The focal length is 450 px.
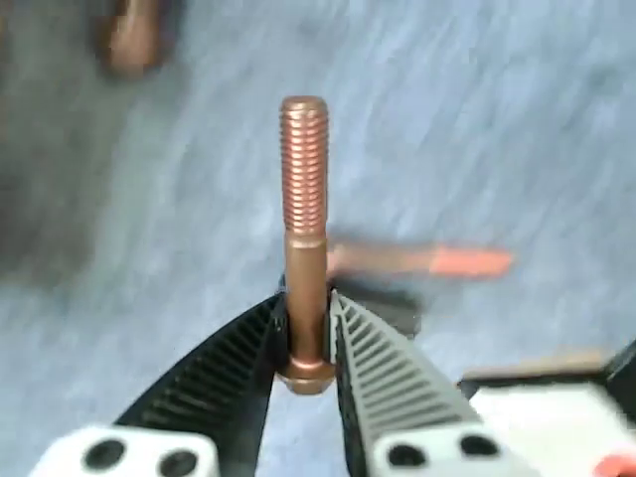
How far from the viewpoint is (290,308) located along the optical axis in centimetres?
11.6

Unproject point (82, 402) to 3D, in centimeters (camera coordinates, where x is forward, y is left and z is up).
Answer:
(19.8, 9.9, -7.4)

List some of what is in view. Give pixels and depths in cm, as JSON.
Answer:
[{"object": "copper bolt", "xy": [305, 199], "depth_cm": 10.2}]

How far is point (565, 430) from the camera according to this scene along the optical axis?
0.614 feet

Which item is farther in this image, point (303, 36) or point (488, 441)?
point (303, 36)

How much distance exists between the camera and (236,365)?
97 millimetres

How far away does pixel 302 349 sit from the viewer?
119mm

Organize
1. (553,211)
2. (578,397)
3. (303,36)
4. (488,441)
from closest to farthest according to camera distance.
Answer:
(488,441), (303,36), (553,211), (578,397)

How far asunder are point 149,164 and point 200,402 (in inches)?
3.30

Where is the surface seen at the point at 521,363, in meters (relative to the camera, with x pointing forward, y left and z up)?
(0.188, -0.087, -0.054)

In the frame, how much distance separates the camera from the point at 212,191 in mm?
147

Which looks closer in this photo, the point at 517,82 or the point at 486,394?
the point at 517,82

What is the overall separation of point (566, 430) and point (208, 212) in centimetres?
17.0

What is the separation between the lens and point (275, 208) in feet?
0.493

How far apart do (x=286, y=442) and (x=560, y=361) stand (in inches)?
4.90

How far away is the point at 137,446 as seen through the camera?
0.236ft

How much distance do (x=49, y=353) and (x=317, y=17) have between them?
163mm

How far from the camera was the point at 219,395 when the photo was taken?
8.8cm
